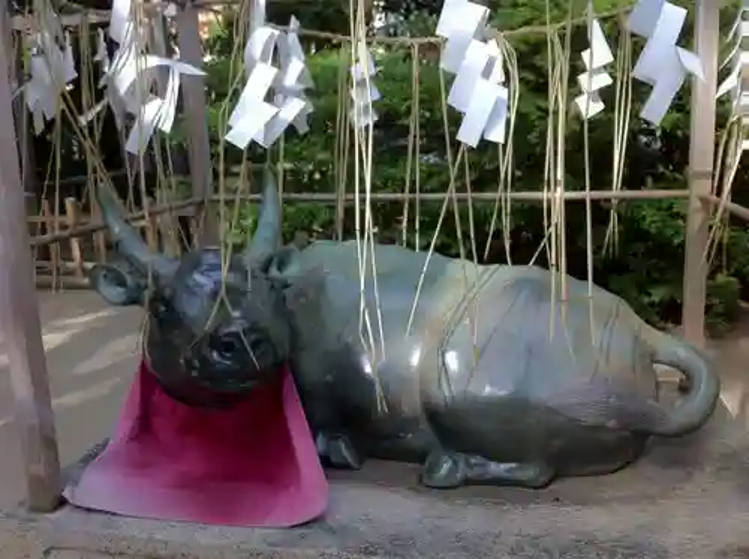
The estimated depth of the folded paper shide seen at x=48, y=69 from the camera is 3.34 m.
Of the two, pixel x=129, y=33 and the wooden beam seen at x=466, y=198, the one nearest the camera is pixel x=129, y=33.
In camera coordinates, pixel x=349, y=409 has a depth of 3.50 m.
